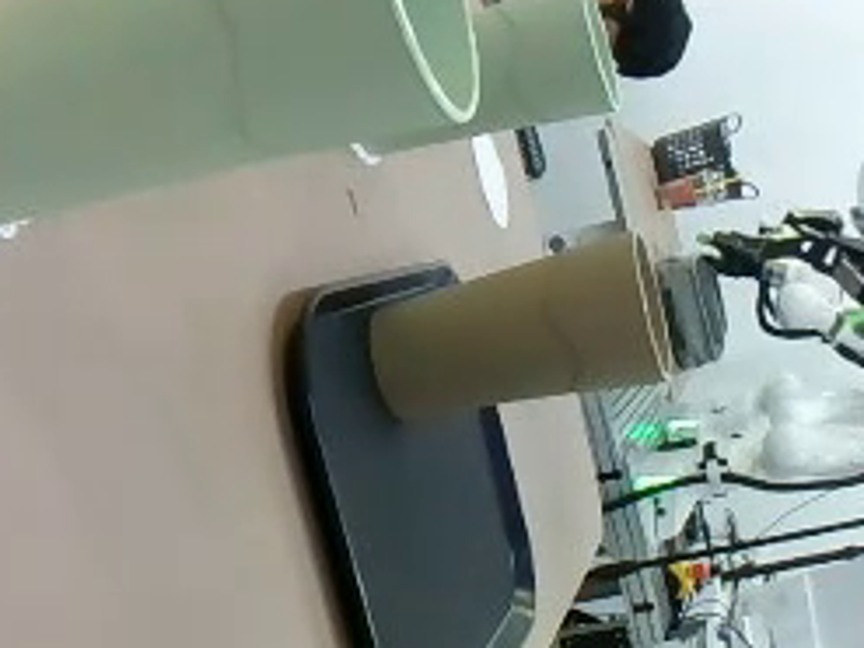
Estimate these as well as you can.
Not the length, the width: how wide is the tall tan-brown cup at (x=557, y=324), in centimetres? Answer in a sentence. To grasp the tall tan-brown cup at (x=557, y=324), the gripper must open about 7.1 cm.
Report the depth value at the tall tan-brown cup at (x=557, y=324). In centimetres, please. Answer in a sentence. The tall tan-brown cup at (x=557, y=324) sits 64.7 cm from the camera.
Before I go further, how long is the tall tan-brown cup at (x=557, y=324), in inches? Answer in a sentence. The longest side of the tall tan-brown cup at (x=557, y=324) is approximately 6.2 in.
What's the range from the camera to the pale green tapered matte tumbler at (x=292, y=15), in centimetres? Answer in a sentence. The depth of the pale green tapered matte tumbler at (x=292, y=15) is 28.6 cm.
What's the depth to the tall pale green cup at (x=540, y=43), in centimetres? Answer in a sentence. The tall pale green cup at (x=540, y=43) sits 69.7 cm from the camera.
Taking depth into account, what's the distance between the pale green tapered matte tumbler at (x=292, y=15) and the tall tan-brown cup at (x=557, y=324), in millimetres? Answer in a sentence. Between the pale green tapered matte tumbler at (x=292, y=15) and the tall tan-brown cup at (x=557, y=324), the distance is 371 mm.
